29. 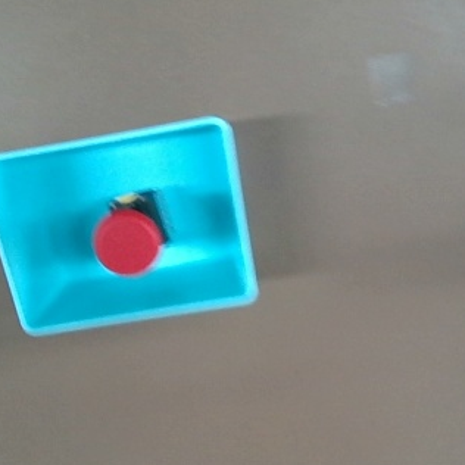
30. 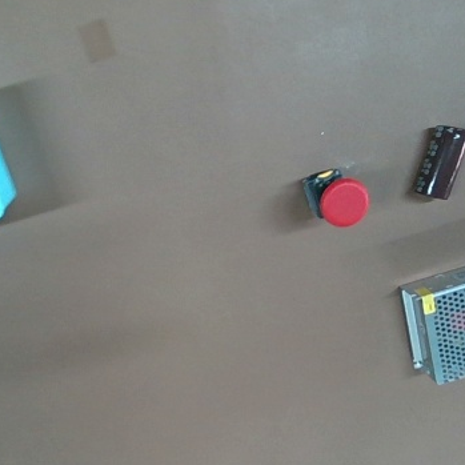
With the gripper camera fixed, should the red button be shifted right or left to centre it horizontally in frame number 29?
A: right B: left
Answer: A: right
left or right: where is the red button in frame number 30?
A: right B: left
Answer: A: right
